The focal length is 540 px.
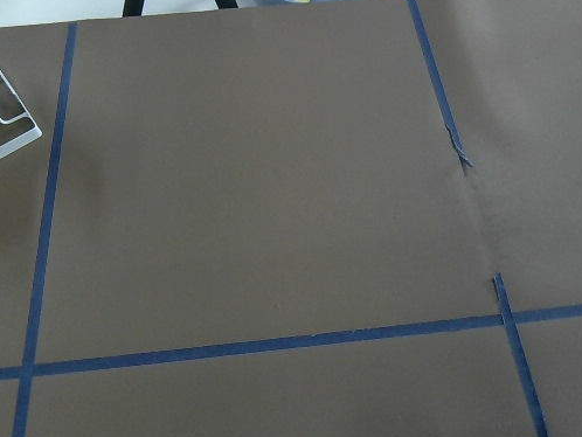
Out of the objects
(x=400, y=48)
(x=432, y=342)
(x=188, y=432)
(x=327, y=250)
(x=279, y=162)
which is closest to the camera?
(x=188, y=432)

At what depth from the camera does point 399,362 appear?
44.7cm

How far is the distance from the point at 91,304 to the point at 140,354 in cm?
6.4

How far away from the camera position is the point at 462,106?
56.4 cm

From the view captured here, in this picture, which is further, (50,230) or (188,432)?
(50,230)

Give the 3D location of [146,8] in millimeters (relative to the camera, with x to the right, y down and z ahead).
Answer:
(-206, -300, 770)

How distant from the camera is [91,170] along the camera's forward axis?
1.751 ft

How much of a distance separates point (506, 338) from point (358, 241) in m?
0.149

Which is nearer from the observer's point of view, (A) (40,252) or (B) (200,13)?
(A) (40,252)

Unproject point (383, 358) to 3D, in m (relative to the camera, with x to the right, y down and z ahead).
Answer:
(0.076, 0.114, 0.449)

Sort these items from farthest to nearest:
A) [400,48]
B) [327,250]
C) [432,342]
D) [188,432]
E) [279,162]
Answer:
[400,48] > [279,162] > [327,250] > [432,342] > [188,432]

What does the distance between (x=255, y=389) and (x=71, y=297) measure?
179 mm

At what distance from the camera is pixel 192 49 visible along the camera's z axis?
23.75 inches

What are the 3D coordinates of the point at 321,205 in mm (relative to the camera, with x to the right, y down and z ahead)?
(29, -13, 514)

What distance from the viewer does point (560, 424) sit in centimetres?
42.3

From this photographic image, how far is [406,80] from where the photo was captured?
581 mm

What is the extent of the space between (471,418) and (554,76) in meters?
0.377

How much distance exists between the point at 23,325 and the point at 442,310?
1.164 ft

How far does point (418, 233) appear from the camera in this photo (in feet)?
1.638

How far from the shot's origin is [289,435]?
1.389ft

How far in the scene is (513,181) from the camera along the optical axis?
0.523 metres

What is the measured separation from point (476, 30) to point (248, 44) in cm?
26.1

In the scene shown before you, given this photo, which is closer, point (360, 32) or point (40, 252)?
point (40, 252)
